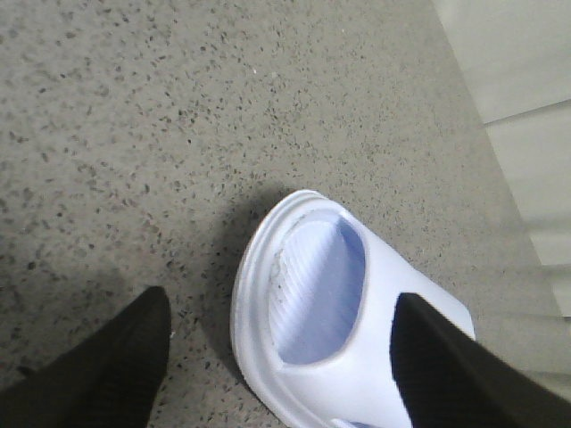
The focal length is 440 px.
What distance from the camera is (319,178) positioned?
243mm

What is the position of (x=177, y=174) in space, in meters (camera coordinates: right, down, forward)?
(-0.042, -0.009, 0.170)

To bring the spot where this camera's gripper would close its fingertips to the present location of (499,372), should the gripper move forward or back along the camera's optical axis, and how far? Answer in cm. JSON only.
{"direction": "back", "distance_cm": 3.7}

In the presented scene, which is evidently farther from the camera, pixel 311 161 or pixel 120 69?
pixel 311 161

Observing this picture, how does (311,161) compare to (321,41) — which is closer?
(311,161)

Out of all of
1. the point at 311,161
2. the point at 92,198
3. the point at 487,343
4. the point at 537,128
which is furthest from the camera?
the point at 537,128

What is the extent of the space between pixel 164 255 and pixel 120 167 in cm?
3.5

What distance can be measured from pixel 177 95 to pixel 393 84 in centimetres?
20.6

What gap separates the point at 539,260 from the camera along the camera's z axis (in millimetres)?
610

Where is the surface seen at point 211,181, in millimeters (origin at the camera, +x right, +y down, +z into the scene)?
(-31, -6, 183)

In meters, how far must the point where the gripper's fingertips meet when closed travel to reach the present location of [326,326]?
0.07

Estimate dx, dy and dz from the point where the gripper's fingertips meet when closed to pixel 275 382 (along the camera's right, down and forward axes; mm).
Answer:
(-4, 36, 47)

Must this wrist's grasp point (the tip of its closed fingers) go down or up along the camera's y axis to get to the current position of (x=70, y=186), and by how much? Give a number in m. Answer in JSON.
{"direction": "up", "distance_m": 0.036}

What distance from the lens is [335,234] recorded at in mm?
212

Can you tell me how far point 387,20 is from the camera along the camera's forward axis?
1.116ft

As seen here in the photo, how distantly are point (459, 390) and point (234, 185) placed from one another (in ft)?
0.43

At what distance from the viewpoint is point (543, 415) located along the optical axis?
0.216ft

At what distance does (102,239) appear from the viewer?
0.14m

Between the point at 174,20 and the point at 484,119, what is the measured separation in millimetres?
412

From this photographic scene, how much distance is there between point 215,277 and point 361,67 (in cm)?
18.8

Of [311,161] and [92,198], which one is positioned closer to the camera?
[92,198]

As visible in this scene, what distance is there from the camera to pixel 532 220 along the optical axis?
0.58 meters

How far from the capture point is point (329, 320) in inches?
7.22

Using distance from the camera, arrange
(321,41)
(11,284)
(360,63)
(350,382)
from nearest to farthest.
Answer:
(11,284)
(350,382)
(321,41)
(360,63)

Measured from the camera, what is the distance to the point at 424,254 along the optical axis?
32.9 centimetres

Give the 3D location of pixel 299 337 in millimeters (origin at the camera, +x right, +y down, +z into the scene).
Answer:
(5, 56, 173)

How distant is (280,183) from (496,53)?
1.117 ft
